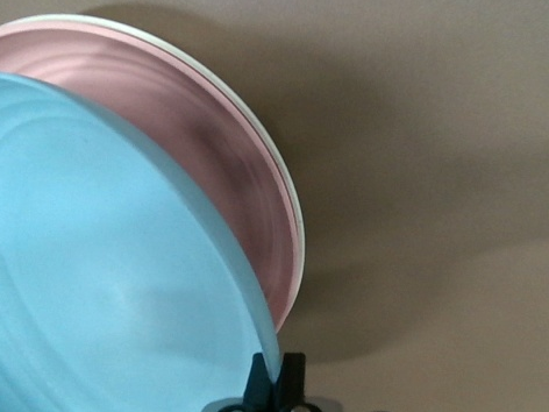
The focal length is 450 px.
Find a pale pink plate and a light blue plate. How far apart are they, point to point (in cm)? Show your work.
Pale pink plate: at (104, 61), depth: about 19.1 cm
Light blue plate: at (101, 305), depth: about 21.5 cm
Gap in the image plane: about 11.0 cm
Depth gap = 21.5 - 19.1 = 2.4 cm
Distance = sqrt(gap in the image plane^2 + depth gap^2) = sqrt(11.0^2 + 2.4^2) = 11.3 cm
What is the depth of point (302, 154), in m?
0.215
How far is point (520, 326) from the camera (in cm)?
23.7
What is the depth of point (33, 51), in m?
0.188
